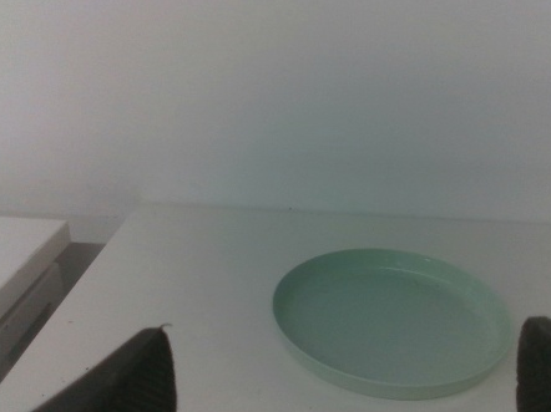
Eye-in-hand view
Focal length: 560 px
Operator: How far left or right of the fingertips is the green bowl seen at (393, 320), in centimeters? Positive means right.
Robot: +5.1
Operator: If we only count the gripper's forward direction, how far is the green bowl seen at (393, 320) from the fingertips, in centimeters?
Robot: 30.6
